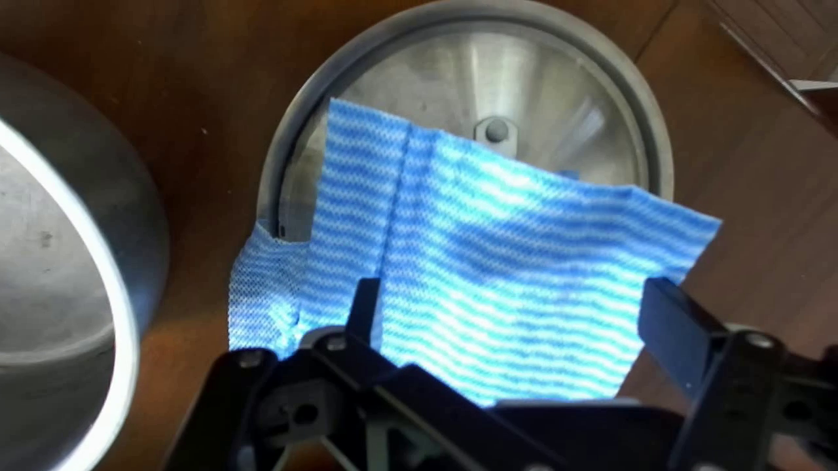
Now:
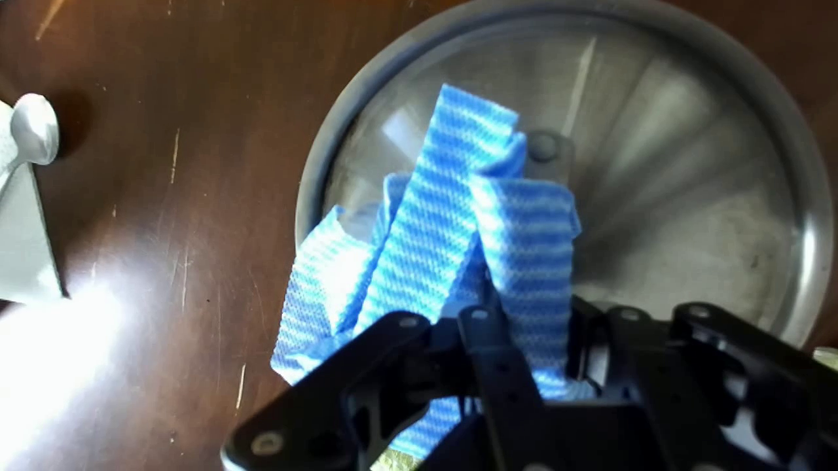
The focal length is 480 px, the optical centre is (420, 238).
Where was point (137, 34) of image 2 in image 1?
out of view
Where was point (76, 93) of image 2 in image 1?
out of view
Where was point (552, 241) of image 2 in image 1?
moved
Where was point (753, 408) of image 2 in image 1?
on the gripper
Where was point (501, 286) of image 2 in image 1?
moved
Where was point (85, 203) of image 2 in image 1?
out of view
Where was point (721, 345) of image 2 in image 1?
on the gripper
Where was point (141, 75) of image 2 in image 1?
out of view
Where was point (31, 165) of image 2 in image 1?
out of view
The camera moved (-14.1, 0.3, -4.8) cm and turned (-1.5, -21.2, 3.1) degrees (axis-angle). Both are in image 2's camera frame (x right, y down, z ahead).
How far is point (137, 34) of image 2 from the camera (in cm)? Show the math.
Same point in image 1: out of view, so can't triangulate
Estimated depth ≈ 26.6 cm
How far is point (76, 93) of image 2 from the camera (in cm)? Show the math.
Same point in image 1: out of view, so can't triangulate
Estimated depth ≈ 28.4 cm
